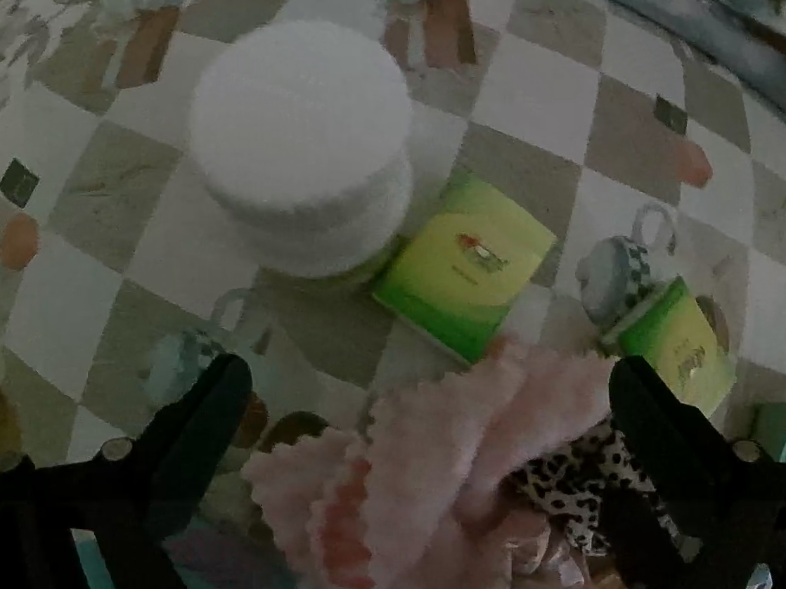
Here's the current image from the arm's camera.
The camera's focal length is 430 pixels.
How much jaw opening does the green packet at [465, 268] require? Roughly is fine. approx. 4 cm
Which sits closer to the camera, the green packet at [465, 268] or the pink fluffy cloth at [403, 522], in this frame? the pink fluffy cloth
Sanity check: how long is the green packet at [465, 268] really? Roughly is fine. approx. 6 cm
